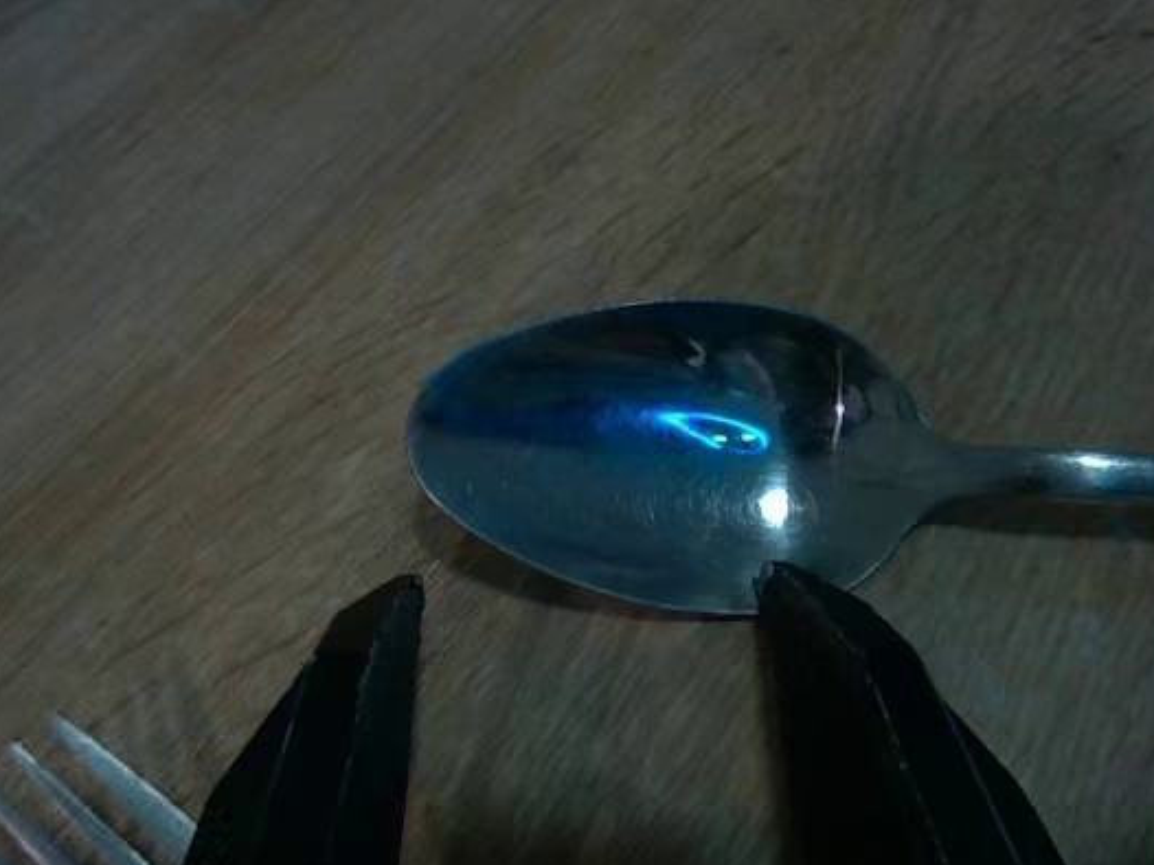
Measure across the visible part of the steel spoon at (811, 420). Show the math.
True span ≈ 3.2 cm
Opposite edges: (811, 319), (811, 571)
Span in pixels = 571 − 319 = 252 px
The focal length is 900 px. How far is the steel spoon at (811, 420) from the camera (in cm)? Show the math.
Distance from the camera = focal length × true span ÷ span in pixels = 900 × 3.2 ÷ 252 = 11.4 cm
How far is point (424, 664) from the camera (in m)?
0.12
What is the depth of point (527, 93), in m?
0.19
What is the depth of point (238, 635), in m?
0.13
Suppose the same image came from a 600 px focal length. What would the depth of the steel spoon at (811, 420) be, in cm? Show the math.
Distance from the camera = focal length × true span ÷ span in pixels = 600 × 3.2 ÷ 252 = 7.6 cm
